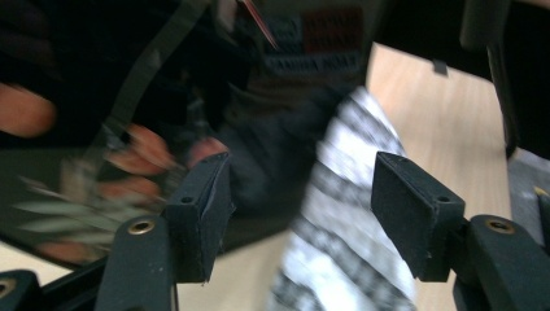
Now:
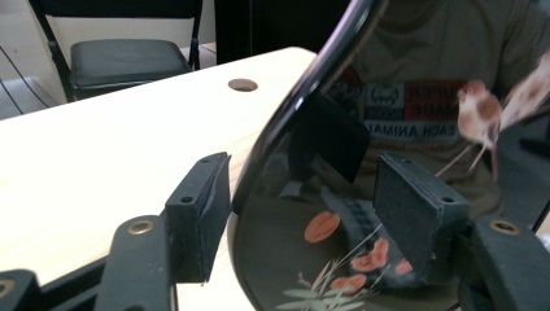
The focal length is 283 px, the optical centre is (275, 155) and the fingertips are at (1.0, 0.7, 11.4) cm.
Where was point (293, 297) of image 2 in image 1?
[42, 213]
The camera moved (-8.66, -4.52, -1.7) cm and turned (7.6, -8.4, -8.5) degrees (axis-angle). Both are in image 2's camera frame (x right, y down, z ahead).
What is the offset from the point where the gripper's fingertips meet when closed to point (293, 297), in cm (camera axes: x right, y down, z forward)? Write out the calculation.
Same point in image 1: (42, 213)
Lens distortion: small
Corrected for the turn = (42, 213) rotated by (-7.6, 8.4, 8.5) degrees = (92, 215)
Disparity in x = 92 - 293 = -201 px
Pixels from centre = 92 - 275 = -183 px
Depth = (focal length * move right - pixels from centre * move ahead) / disparity = (283 * (-8.66) - (-183) * (-1.7)) / (-201) = (-2450.78 - 311.1) / (-201) = -2761.88 / (-201) = 13.7 cm
Right of the camera = (x - centre x) * depth / focal length = (293 - 275) * 13.7 / 283 = 0.9 cm
Down from the camera = (y - centre y) * depth / focal length = (297 - 155) * 13.7 / 283 = 6.9 cm
Offset = (right, down, depth) - fingertips = (0.9, 6.9, 13.7) - (1.0, 0.7, 11.4) = (-0.1, 6.2, 2.3) cm
If I closed now, would that point be between the fingertips? no
